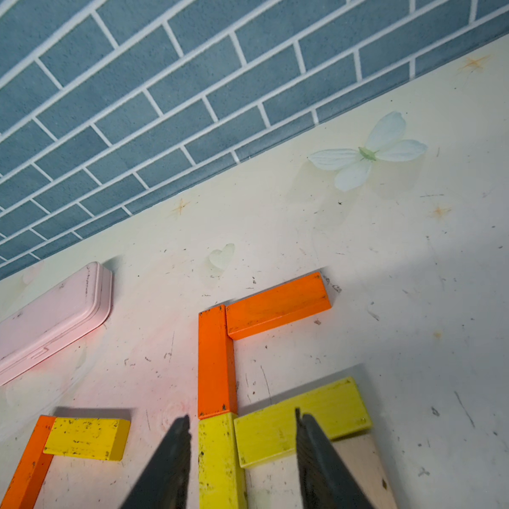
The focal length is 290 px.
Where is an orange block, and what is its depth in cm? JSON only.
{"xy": [32, 469], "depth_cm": 27.1}
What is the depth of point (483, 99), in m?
0.282
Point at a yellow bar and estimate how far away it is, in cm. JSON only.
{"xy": [221, 479], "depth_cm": 19.1}
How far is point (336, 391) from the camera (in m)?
0.190
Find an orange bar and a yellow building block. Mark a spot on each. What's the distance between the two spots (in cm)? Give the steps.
Orange bar: pixel (292, 301), depth ≈ 24.0 cm
Yellow building block: pixel (267, 428), depth ≈ 19.7 cm
Gap in the image plane ≈ 8.0 cm
Depth gap = 24.0 - 19.7 = 4.3 cm
Total distance = √(gap in the image plane² + depth gap²) = √(8.0² + 4.3²) = 9.1 cm
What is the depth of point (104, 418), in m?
0.282
